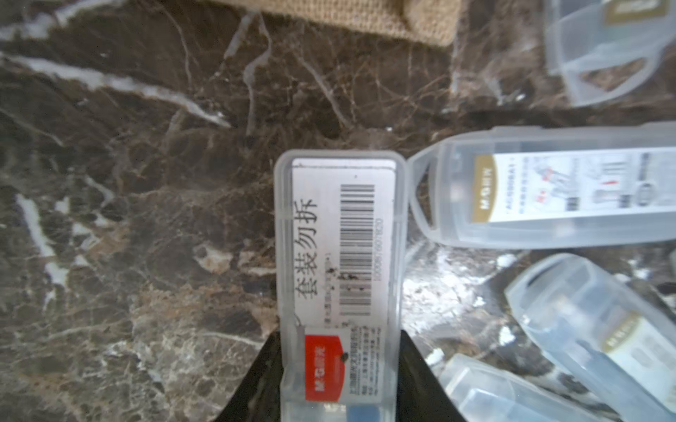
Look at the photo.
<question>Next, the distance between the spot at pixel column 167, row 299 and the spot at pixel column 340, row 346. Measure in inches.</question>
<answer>3.4</answer>
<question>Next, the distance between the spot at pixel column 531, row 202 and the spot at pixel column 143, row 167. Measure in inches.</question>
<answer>6.2</answer>
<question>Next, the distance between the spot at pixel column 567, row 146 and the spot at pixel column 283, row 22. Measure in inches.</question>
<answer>4.6</answer>
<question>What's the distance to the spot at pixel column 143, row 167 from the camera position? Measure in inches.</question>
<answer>3.9</answer>
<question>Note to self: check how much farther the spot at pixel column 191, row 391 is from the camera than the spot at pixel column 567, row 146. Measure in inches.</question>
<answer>1.2</answer>
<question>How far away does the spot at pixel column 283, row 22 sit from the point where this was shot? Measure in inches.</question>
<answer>3.6</answer>
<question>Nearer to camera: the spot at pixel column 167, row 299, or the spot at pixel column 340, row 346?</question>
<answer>spot at pixel column 340, row 346</answer>
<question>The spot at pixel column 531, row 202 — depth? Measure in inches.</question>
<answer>3.6</answer>
